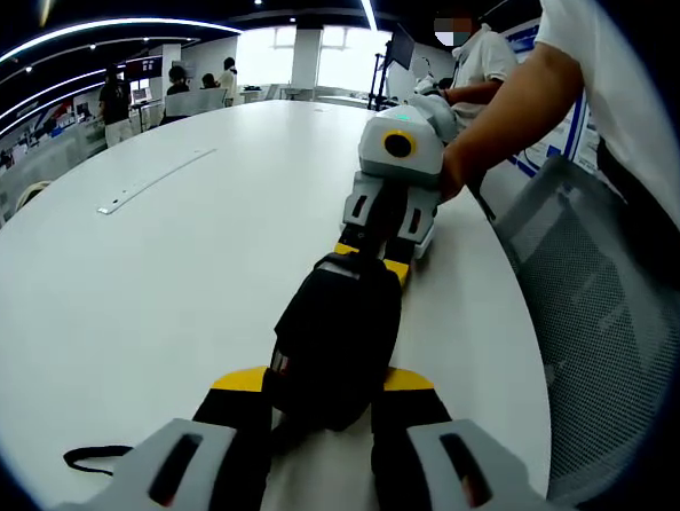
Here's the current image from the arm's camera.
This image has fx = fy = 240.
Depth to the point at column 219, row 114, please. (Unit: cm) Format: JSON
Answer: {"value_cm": 88.5}
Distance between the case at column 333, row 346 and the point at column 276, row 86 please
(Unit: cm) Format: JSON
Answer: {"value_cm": 604.3}
